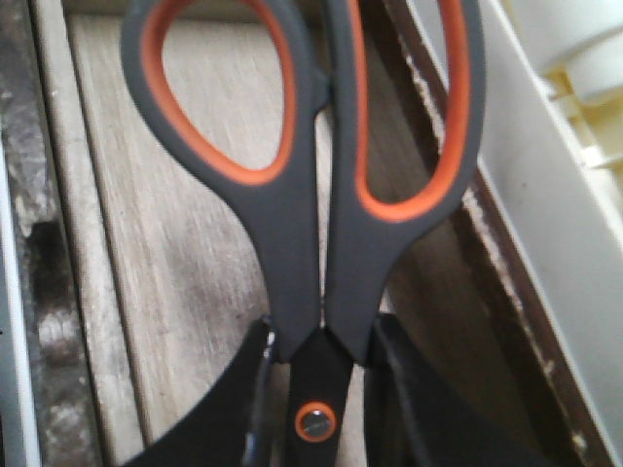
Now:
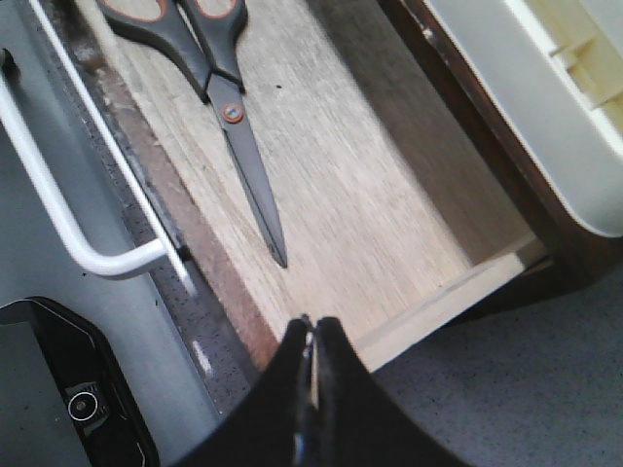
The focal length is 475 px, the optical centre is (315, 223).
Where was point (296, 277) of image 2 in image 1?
out of view
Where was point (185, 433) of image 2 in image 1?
out of view
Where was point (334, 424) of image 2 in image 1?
on the gripper
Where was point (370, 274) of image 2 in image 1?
out of view
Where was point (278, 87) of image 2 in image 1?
hidden
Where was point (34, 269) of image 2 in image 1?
out of view
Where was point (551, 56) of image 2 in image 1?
out of view
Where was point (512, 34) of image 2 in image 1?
out of view
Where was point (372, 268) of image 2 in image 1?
out of view
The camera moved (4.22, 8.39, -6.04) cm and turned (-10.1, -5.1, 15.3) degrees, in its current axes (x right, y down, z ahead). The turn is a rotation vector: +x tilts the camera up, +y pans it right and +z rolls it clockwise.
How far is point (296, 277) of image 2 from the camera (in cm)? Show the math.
In image 1: out of view, so can't triangulate
Depth by eye: about 22.6 cm
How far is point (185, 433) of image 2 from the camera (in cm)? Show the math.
In image 1: out of view, so can't triangulate
Depth by eye: about 107.9 cm
